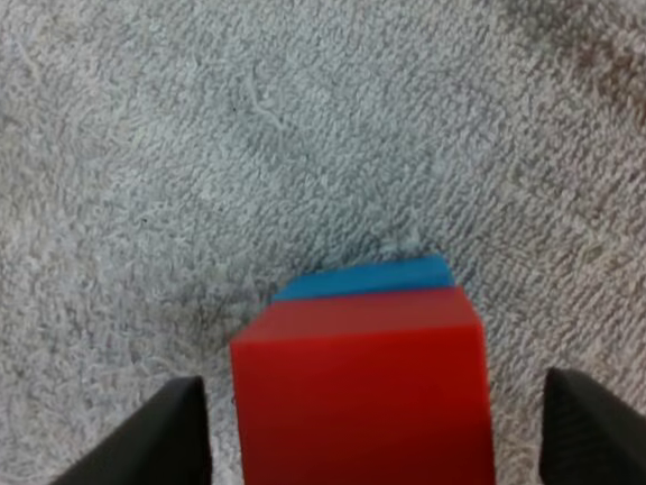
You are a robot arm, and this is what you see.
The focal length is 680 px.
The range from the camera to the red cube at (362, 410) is 10.3cm.
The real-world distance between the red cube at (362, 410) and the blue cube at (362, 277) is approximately 5.3cm.
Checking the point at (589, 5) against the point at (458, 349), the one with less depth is the point at (458, 349).
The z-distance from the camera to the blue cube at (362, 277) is 15.3cm.
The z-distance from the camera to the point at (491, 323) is 16.9cm.
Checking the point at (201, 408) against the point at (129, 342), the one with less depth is the point at (201, 408).
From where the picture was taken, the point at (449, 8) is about 16.3cm away.
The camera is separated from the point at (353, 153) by 16.9cm.
